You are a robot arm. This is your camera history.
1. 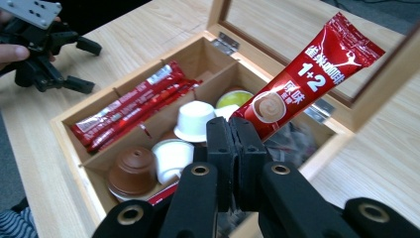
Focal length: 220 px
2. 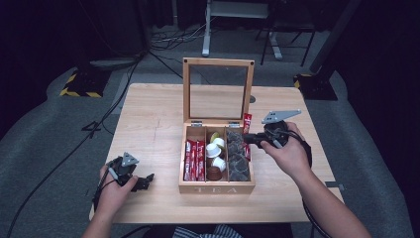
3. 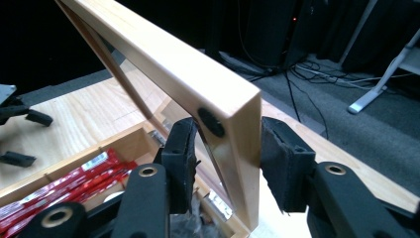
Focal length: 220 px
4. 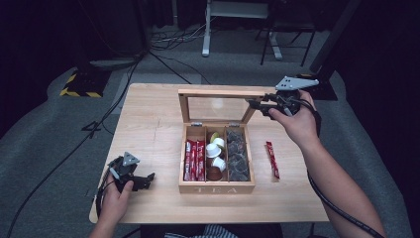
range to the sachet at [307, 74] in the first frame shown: 95 mm
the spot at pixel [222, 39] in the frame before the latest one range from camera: 1660 mm
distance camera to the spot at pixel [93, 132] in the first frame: 253 mm
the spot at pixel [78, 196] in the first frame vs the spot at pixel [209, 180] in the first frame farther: the spot at pixel [78, 196] in the first frame
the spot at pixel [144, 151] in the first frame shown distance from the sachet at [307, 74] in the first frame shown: 173 mm
